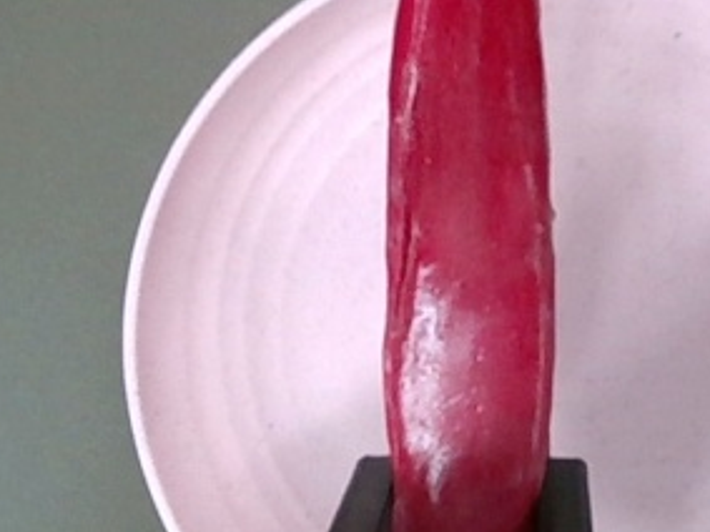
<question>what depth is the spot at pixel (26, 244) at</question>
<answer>0.261 m</answer>
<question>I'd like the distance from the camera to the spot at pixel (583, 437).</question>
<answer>0.229 m</answer>
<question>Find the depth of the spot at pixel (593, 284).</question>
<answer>0.218 m</answer>
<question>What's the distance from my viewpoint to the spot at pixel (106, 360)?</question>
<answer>0.263 m</answer>
